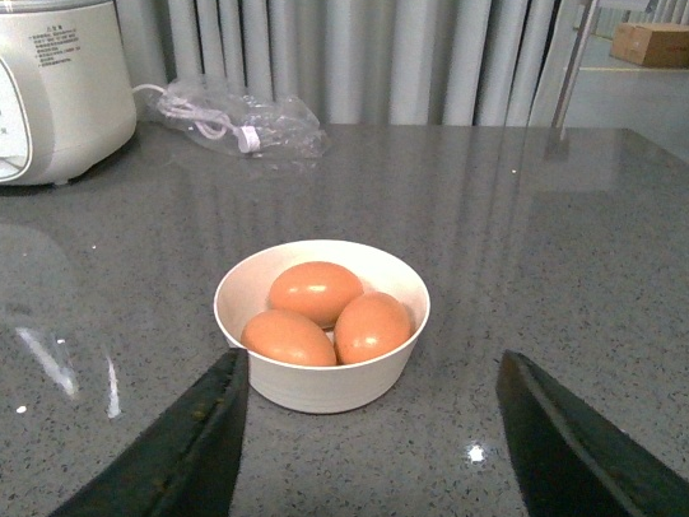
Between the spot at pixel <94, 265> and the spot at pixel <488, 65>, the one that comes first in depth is the spot at pixel <94, 265>.
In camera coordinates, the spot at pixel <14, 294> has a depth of 352 millimeters.
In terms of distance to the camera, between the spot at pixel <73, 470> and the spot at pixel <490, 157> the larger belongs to the spot at pixel <490, 157>.
